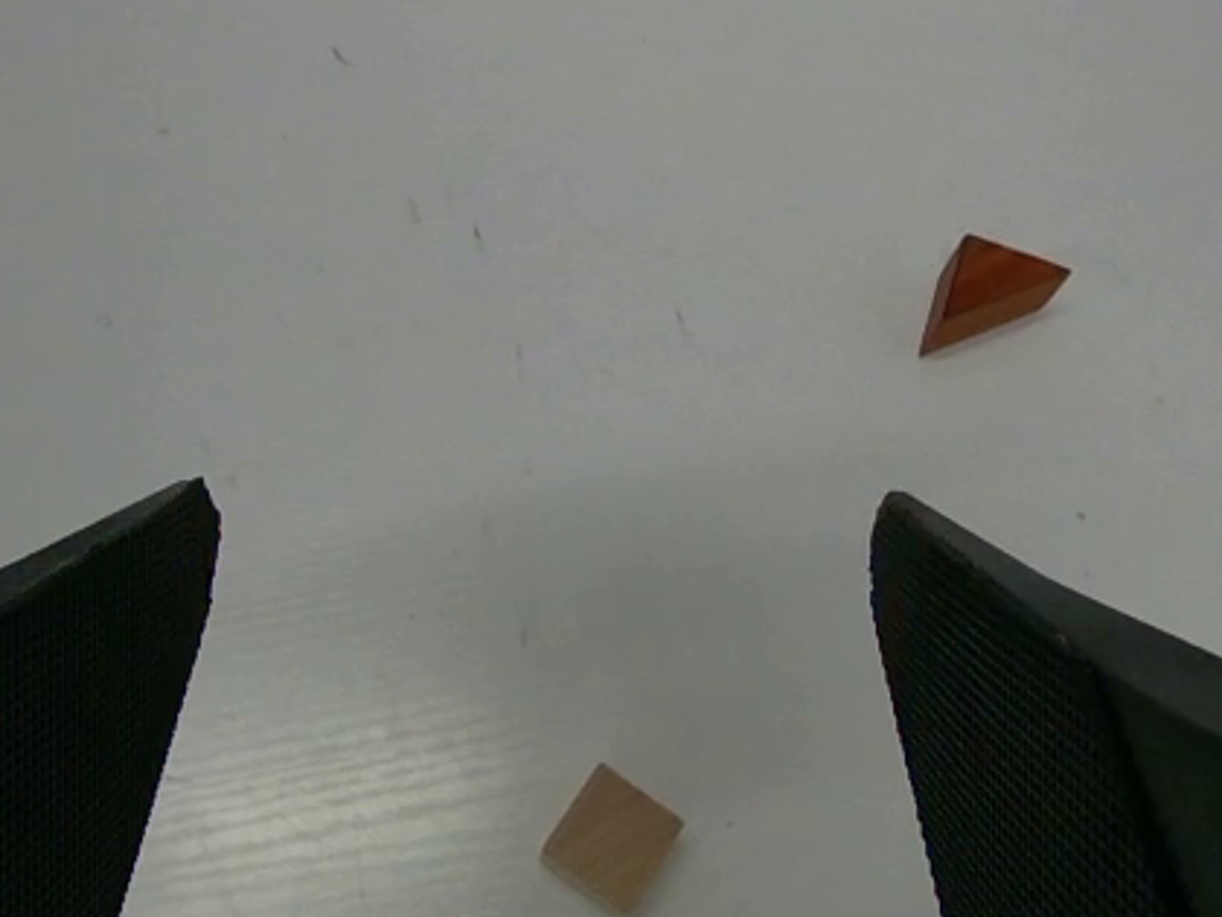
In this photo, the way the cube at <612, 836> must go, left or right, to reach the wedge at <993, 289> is right.
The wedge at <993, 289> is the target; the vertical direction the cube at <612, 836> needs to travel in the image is up.
